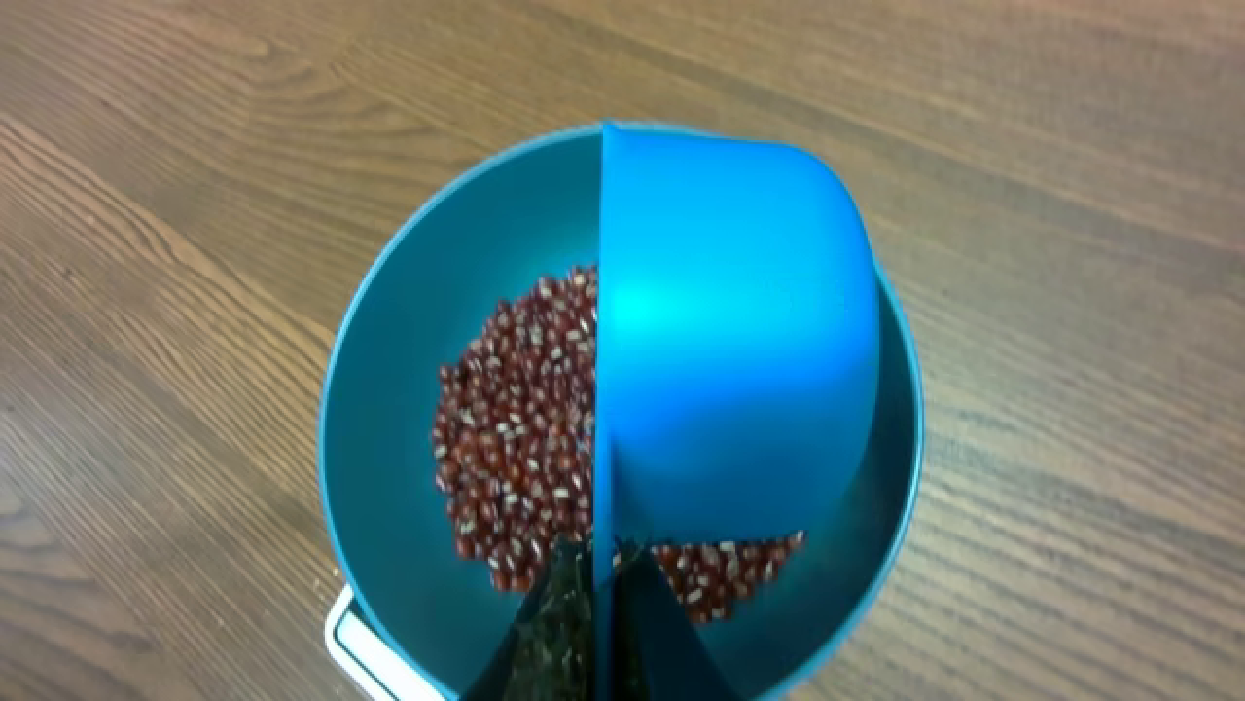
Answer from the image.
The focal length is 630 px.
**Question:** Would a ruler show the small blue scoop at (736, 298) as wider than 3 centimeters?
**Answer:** Yes.

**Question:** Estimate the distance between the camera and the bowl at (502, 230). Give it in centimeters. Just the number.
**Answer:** 21.8

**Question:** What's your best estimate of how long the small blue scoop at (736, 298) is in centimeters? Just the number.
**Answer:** 7.1

